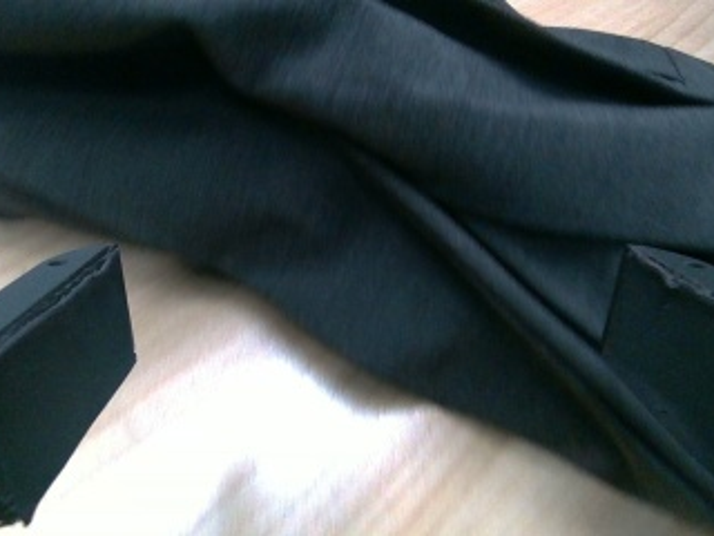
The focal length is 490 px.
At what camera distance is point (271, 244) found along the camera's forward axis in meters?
0.164

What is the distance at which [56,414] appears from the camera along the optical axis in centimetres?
6.5

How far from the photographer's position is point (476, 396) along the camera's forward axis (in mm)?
153

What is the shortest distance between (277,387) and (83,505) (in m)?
0.064

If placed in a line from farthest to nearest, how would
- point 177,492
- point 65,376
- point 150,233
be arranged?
point 150,233
point 177,492
point 65,376

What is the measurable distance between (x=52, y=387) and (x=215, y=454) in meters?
0.089

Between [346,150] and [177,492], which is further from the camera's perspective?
[346,150]

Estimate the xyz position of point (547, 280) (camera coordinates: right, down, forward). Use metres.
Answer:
(0.062, 0.004, 0.161)

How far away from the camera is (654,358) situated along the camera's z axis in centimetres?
7.7

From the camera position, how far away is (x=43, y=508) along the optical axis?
0.134 meters

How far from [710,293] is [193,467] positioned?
0.134 metres

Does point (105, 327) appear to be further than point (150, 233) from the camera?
No

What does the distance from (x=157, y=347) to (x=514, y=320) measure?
11.7cm

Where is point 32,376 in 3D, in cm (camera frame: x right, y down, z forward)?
(-4.2, 1.4, 6.1)

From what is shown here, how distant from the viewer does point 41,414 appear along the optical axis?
0.204 ft

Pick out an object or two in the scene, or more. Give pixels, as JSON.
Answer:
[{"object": "garment", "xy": [364, 168]}]

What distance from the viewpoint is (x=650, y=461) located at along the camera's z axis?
0.126 metres

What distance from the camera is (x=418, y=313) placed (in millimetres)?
161
